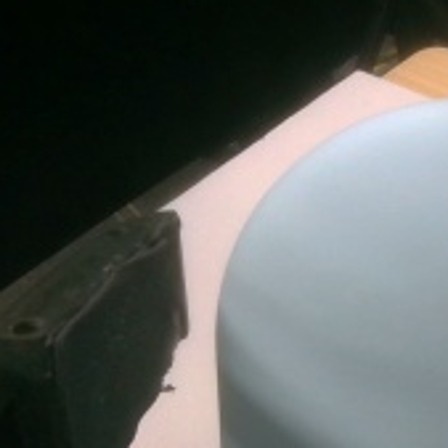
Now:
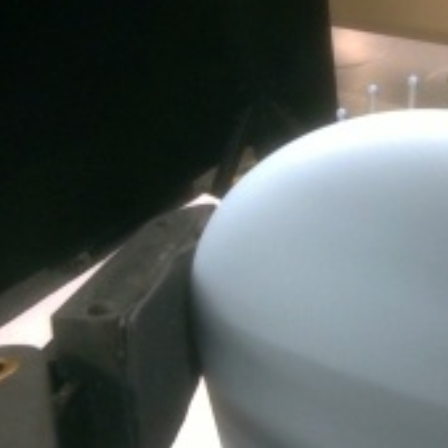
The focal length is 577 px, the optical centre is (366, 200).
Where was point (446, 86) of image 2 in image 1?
out of view
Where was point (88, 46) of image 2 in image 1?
out of view
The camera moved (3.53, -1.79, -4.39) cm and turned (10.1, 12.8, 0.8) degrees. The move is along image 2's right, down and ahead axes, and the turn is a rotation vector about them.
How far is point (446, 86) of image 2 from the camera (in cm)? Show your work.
Same point in image 1: out of view, so can't triangulate
Depth ≈ 235.1 cm
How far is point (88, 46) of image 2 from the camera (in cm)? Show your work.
Same point in image 1: out of view, so can't triangulate
Depth ≈ 126.7 cm
